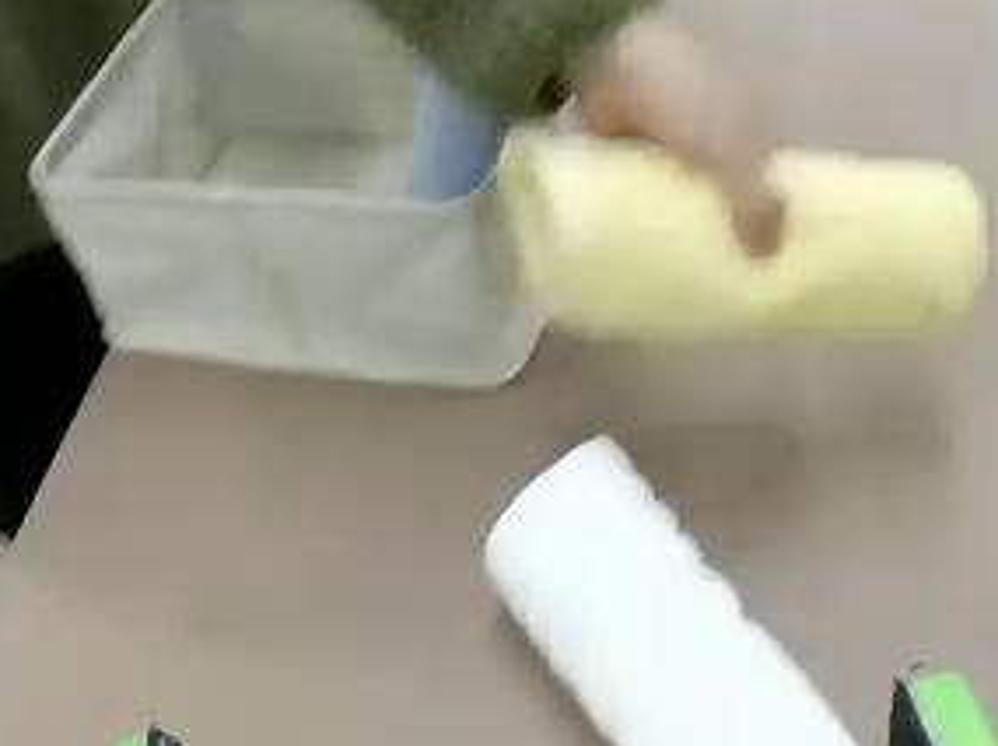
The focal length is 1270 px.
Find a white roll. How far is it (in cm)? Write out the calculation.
Pixel: (677, 660)
Endpoints: (599, 732), (753, 622)
Size in the image = sqrt((753 - 599)^2 + (732 - 622)^2) = 189 px
True size ≈ 8.2 cm
Depth = focal length * true size / size in the image = 1270 * 8.2 / 189 = 55.1 cm
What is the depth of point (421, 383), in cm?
74.1
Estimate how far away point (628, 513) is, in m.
0.57
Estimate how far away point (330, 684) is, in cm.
62.2
